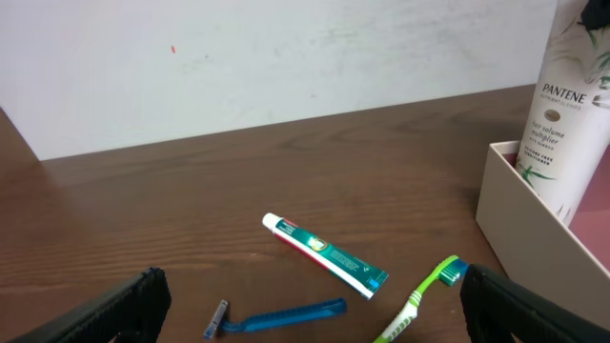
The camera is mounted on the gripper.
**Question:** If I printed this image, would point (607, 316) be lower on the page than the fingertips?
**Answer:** yes

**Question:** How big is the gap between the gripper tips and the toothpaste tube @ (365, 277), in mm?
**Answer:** 196

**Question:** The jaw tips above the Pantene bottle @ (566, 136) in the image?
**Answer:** no

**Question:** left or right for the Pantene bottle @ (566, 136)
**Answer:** right

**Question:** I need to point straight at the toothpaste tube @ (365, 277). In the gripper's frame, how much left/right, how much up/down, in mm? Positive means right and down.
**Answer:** 52, 132

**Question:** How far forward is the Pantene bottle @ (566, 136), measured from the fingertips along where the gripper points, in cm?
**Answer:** 13.0

